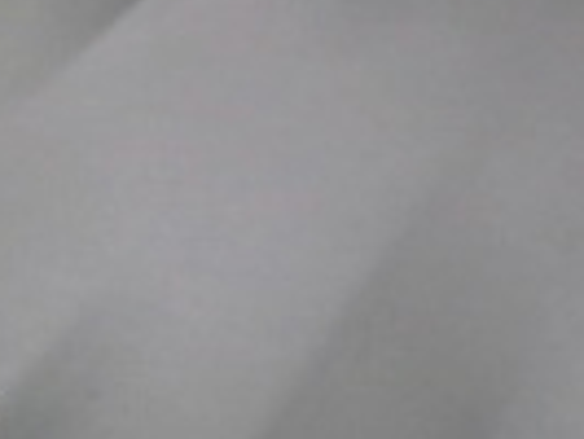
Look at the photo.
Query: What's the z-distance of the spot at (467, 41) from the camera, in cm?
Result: roughly 16.9 centimetres
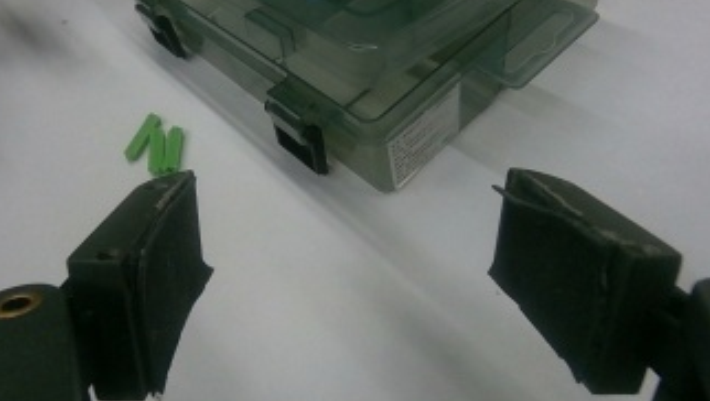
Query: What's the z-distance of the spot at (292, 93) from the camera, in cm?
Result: roughly 17.3 centimetres
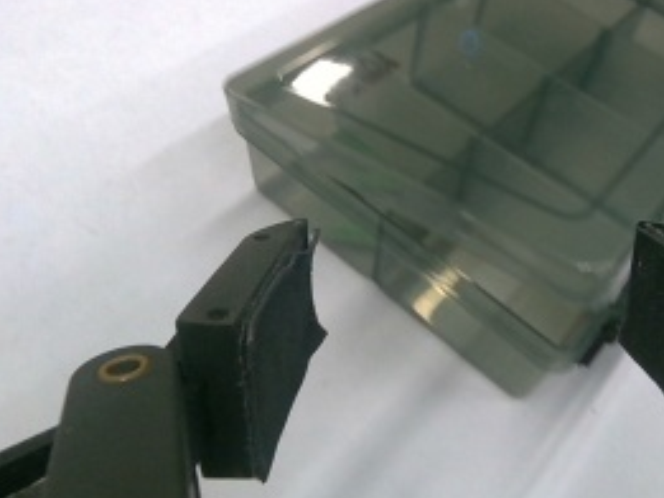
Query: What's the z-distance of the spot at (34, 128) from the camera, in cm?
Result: roughly 23.5 centimetres
